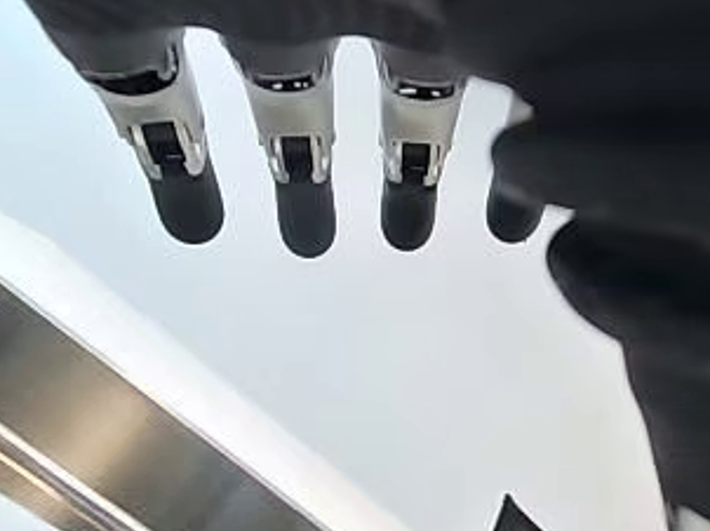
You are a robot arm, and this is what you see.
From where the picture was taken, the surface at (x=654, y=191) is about 0.051 meters away.
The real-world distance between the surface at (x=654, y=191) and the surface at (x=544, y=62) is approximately 0.016 meters.
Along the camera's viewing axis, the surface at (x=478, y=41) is 0.067 meters out.
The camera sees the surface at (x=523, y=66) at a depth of 0.063 meters.
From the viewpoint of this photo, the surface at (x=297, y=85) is 0.148 meters away.
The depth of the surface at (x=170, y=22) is 0.085 meters.
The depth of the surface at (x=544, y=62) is 0.060 meters.
